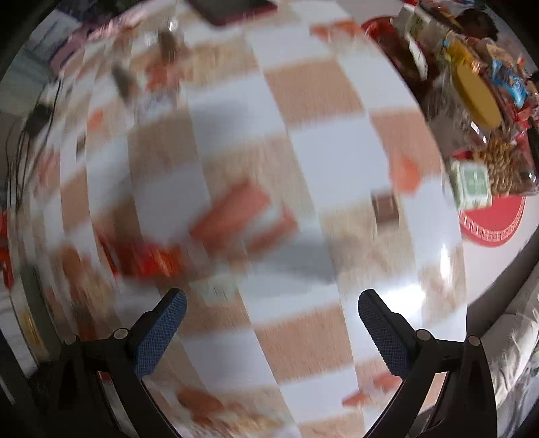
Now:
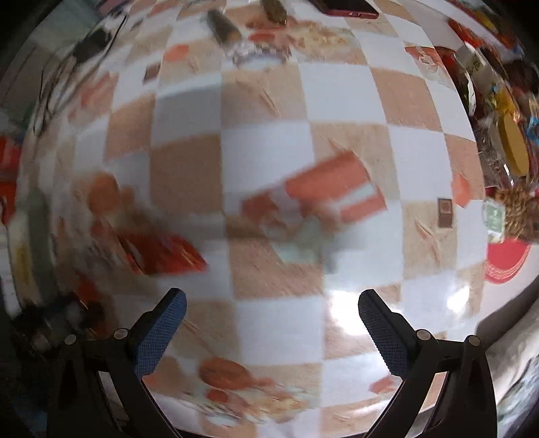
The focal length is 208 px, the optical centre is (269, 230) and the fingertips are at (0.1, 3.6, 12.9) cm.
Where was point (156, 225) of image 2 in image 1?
[109, 284]
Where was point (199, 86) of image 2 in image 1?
[112, 154]
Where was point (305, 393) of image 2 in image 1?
[274, 413]
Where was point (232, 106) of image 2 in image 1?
[137, 167]
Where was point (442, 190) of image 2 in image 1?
[376, 182]
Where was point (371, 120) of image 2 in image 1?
[267, 135]
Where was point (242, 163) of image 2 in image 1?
[154, 222]
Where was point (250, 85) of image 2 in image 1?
[148, 140]
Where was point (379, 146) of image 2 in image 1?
[279, 161]
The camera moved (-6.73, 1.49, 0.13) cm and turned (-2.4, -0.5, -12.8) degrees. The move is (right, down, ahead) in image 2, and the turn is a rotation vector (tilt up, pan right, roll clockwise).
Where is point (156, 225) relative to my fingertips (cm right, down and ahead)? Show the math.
In image 1: (109, 284)
Lens distortion: too large to triangulate
Estimated depth ≈ 15.5 cm
Right of the camera ≈ -9.5 cm
Down from the camera ≈ -0.4 cm
From the fingertips = (right, down, depth) − fingertips = (-9.5, -0.4, 15.5) − (0.1, 3.6, 12.9) = (-9.6, -4.0, 2.6) cm
Between the fingers? no
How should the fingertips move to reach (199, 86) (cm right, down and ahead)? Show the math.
In image 1: (112, 154)
Lens distortion: too large to triangulate
Estimated depth ≈ 14.5 cm
Right of the camera ≈ -6.3 cm
Down from the camera ≈ -12.8 cm
From the fingertips = (right, down, depth) − fingertips = (-6.3, -12.8, 14.5) − (0.1, 3.6, 12.9) = (-6.4, -16.4, 1.6) cm
Between the fingers? no
